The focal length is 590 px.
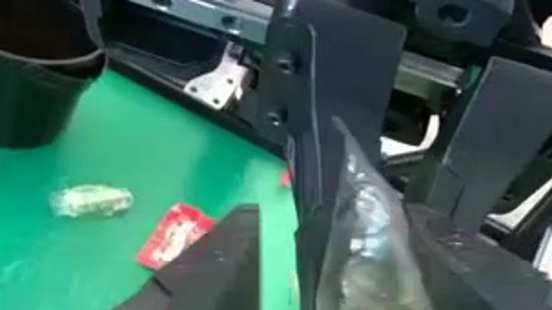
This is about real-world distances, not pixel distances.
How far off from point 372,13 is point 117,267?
1.384 ft

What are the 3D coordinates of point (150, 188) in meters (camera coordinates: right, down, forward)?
(-0.123, 0.032, 0.582)

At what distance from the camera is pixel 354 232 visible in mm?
106

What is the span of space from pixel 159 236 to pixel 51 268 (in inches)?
3.84

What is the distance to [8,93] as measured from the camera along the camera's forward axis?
496 mm

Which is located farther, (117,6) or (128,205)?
(128,205)

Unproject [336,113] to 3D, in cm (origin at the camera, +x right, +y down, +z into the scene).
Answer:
(1.3, -0.9, 13.0)

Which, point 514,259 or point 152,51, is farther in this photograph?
point 152,51

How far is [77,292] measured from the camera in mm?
469

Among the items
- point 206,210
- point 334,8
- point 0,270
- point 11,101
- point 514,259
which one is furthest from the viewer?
point 206,210

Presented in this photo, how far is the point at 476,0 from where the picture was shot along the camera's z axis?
0.419 feet

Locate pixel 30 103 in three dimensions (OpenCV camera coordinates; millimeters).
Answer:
(-214, -45, 511)

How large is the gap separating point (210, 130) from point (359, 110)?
0.56 m

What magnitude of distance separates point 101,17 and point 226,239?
3.80 inches

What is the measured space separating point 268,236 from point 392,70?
48.4 cm

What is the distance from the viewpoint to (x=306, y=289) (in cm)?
12.2

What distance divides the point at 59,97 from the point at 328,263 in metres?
0.46

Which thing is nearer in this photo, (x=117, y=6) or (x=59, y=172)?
(x=117, y=6)

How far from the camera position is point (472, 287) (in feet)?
0.25

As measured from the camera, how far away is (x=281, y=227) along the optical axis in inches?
24.31

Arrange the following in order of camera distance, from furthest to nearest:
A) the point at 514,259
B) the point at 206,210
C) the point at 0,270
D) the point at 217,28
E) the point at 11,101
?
the point at 206,210 > the point at 11,101 > the point at 0,270 > the point at 217,28 > the point at 514,259

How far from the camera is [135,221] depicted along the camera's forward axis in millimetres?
544

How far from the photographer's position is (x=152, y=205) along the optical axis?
0.57 m
